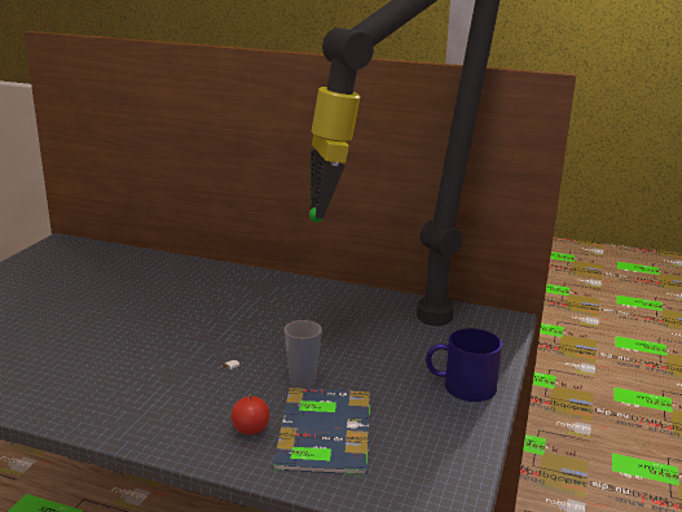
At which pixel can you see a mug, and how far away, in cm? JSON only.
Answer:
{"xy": [469, 368], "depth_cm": 130.0}

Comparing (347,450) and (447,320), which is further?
(447,320)

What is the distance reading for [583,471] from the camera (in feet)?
6.867

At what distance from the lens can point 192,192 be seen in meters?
1.793

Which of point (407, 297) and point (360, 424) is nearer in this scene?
point (360, 424)

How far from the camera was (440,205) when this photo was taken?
4.889 feet

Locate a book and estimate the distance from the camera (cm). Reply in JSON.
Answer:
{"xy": [324, 432], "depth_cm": 122.1}

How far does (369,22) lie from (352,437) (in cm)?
66.3

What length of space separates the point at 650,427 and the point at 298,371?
141.2 centimetres

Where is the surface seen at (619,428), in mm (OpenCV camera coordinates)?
(825, 510, 2274)

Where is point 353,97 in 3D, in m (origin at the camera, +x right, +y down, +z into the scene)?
(0.021, -0.256, 1.234)

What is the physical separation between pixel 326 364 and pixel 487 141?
54.2cm

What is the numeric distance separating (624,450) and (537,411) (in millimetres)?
272

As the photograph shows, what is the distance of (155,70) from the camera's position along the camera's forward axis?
1.703 metres

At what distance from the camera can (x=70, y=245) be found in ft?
6.249

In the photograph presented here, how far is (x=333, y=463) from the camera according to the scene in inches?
45.38

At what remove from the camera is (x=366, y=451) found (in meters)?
1.179

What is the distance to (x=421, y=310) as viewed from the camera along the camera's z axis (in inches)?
61.82

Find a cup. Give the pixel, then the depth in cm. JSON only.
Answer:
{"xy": [303, 351], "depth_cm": 131.0}
